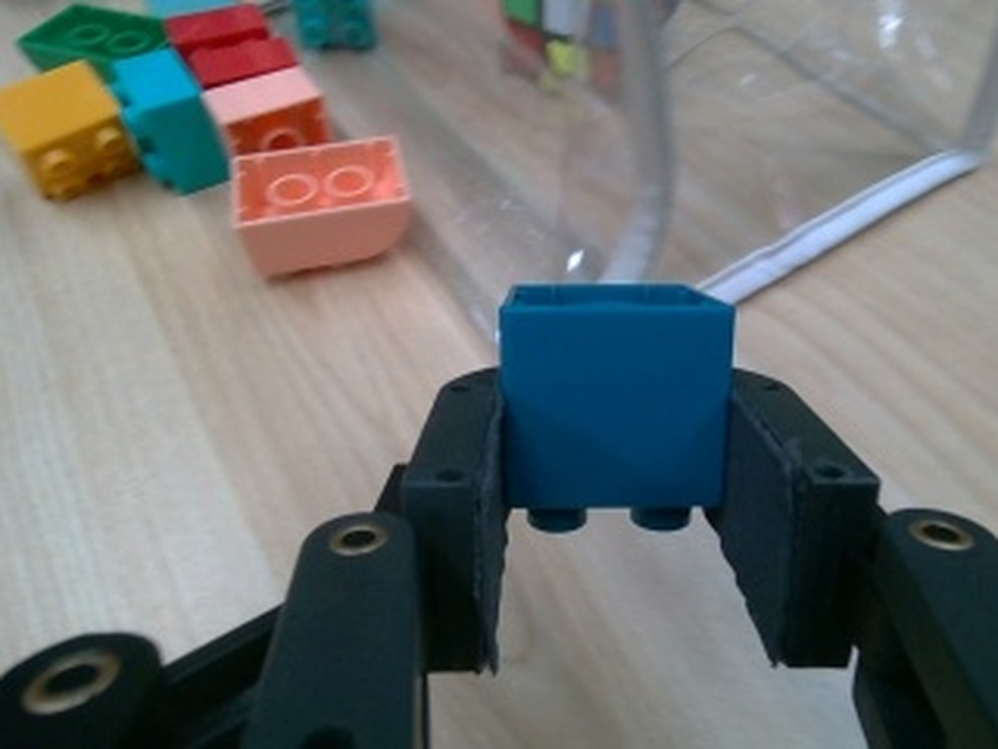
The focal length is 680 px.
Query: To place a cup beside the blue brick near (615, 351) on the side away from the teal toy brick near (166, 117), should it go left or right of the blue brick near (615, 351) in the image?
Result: right
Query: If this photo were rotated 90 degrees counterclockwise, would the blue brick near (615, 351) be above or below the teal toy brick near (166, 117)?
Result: above
